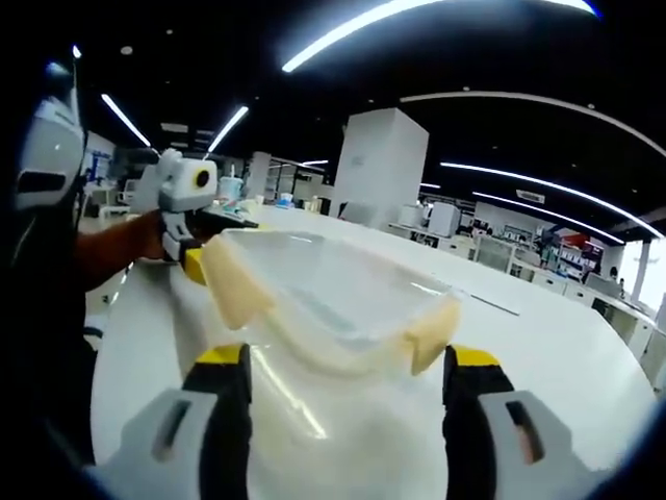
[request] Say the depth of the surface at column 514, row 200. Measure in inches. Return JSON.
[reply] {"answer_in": 184.3}
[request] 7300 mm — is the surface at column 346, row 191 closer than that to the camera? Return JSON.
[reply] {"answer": true}
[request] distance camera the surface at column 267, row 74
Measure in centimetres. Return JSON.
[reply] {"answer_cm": 248.1}
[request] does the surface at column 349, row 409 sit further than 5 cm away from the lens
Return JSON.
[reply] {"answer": true}
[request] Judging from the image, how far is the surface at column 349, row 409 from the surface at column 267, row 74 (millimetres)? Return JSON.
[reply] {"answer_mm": 3991}
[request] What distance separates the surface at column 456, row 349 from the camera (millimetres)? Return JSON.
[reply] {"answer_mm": 95}
